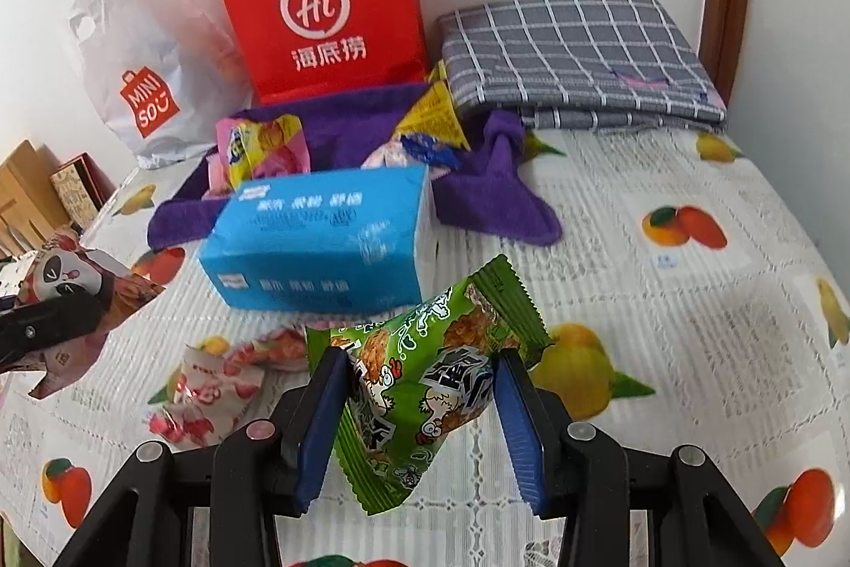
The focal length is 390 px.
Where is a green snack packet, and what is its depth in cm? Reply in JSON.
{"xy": [421, 364], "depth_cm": 10.0}
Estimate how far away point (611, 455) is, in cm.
6.5
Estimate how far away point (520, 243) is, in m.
0.274
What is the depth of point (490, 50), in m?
0.403
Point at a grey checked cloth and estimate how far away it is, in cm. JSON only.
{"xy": [578, 62], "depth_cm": 38.1}
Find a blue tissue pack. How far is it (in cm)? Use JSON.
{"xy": [345, 240], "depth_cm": 21.8}
